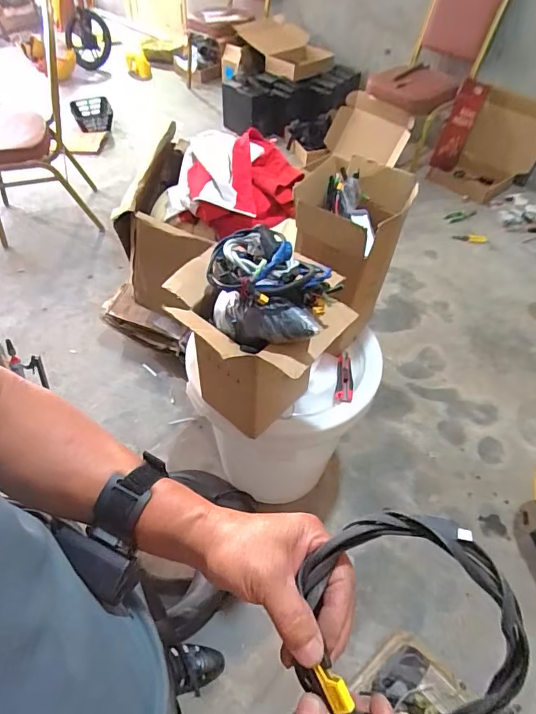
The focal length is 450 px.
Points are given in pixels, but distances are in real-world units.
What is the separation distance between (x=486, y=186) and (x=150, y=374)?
6.555 ft

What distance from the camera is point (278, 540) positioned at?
0.306 meters

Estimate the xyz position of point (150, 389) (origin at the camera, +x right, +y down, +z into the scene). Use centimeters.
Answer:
(-43.9, 12.4, 164.2)

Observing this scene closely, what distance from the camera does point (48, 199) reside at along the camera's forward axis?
7.338 feet

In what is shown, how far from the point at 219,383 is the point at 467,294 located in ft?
4.984

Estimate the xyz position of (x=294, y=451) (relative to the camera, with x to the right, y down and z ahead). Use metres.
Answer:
(0.055, 0.216, 1.020)

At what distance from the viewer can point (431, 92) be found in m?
2.408

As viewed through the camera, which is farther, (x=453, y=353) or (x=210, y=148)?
(x=453, y=353)

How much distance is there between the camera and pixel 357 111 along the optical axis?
243.4 cm

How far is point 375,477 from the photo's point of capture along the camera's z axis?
4.849ft

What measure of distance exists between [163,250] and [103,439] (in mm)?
1054

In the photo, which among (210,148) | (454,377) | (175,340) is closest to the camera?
(210,148)

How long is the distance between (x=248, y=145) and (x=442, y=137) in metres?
1.630

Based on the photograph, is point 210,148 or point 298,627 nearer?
point 298,627

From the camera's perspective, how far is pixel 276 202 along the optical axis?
1280mm

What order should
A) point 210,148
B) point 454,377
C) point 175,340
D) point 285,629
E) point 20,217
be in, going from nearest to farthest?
point 285,629
point 210,148
point 175,340
point 454,377
point 20,217

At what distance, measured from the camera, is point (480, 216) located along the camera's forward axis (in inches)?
95.55

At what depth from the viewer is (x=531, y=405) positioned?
1.653 meters

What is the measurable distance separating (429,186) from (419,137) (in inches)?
9.57

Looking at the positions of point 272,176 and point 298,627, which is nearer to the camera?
point 298,627

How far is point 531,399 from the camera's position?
5.483 feet

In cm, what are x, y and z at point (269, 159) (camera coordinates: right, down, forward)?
(-0.5, -54.2, 132.3)

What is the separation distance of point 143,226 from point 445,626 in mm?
1351
